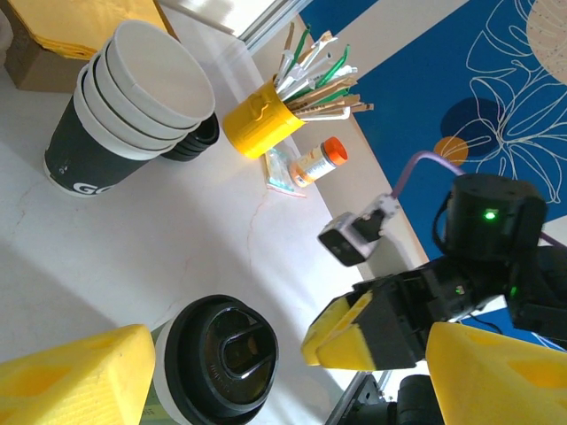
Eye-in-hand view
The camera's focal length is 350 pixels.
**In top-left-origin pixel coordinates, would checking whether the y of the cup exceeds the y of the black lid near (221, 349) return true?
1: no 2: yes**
1

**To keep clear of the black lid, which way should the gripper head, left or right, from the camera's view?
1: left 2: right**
2

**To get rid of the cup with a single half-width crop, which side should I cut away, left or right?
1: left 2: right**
1

